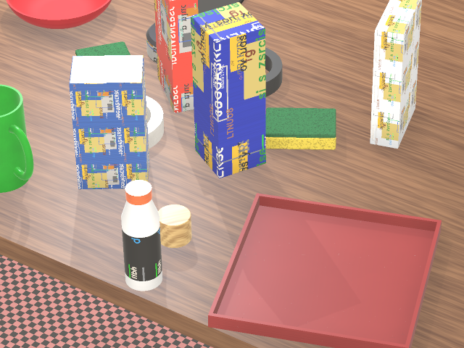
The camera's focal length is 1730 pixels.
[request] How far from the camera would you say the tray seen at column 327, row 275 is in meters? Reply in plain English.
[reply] I'd say 2.02 metres.
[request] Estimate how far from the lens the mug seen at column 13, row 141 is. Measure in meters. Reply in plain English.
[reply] It's about 2.13 metres away.
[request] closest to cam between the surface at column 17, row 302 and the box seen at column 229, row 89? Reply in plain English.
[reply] The box seen at column 229, row 89, by the look of it.
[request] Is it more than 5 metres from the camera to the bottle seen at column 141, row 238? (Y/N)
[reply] N
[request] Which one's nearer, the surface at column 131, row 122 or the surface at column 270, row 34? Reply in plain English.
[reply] I'd say the surface at column 131, row 122.
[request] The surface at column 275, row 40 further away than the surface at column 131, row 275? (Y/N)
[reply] Y
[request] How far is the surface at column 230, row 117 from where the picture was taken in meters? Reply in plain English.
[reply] Roughly 2.13 metres from the viewpoint.
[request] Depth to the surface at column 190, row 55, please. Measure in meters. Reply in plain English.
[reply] Maybe 2.25 metres.
